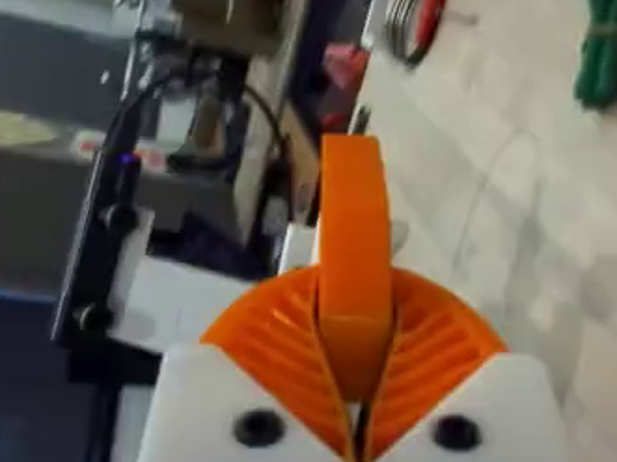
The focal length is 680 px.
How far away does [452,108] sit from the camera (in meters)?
0.67

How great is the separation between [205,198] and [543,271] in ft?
8.92

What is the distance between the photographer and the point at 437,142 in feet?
2.25

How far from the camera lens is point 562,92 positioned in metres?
0.49

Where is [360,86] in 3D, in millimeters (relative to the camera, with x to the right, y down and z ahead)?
(80, -219, 1036)

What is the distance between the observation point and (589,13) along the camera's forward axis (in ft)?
1.55

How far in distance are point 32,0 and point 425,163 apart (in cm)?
493.5

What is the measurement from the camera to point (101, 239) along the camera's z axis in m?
0.42

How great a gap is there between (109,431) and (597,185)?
2.24 m

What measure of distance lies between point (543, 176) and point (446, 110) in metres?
0.20

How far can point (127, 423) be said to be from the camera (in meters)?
2.42

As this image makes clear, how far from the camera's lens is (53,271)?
11.596 feet

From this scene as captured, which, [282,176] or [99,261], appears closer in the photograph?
[99,261]

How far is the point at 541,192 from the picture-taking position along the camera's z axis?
0.49 metres

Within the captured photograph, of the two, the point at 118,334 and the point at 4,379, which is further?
the point at 4,379

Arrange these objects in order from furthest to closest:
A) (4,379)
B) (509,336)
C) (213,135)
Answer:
(213,135)
(4,379)
(509,336)

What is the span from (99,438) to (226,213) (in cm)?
112.9

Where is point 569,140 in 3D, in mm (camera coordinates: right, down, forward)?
(181, -63, 467)

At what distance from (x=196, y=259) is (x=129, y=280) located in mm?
790

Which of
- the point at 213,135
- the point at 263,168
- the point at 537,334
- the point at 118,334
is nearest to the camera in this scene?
the point at 118,334

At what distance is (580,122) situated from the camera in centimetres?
45.9

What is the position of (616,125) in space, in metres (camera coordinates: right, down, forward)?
(0.194, -0.067, 0.423)

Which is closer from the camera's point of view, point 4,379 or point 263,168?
point 263,168
